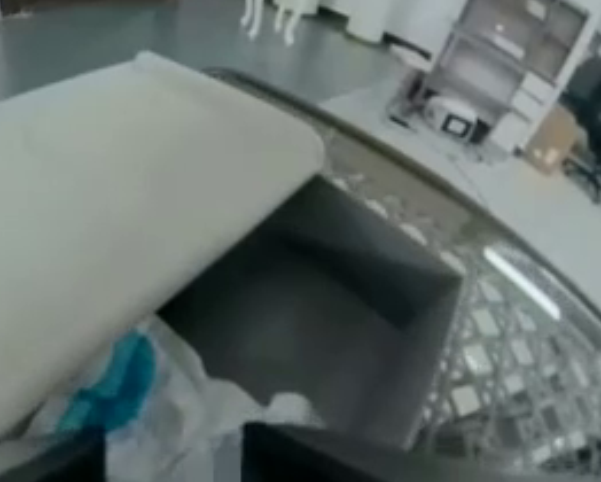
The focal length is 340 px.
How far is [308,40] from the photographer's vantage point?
2.248 meters

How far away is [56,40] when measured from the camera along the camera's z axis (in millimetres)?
1216

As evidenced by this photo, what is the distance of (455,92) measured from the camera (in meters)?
3.026

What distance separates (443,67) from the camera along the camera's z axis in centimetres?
297.0

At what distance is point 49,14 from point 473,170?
281.7 centimetres

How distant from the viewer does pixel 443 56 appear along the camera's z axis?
2904 millimetres

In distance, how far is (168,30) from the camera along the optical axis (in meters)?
1.638

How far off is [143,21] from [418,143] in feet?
6.056

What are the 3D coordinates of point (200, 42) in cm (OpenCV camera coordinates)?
(-44.2, -103.4, 161.7)

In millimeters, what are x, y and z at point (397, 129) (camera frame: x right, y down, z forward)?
(665, -724, 2385)

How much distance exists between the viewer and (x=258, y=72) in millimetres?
1514

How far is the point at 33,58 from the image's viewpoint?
3.402 ft

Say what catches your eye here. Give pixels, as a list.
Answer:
- grey box (331, 294)

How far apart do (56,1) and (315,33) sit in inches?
72.56
